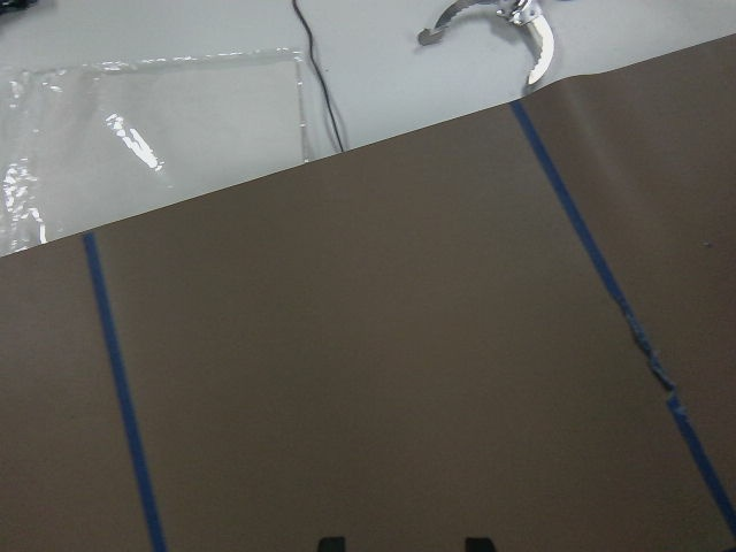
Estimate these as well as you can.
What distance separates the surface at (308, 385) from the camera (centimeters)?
41.8
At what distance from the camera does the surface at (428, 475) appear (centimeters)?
39.7
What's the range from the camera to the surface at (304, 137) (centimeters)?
60.0
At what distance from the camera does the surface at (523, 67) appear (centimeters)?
62.6
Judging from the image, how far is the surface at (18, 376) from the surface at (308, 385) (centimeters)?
23.1
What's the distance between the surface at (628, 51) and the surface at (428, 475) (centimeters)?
54.6
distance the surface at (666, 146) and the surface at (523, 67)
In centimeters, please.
21.6
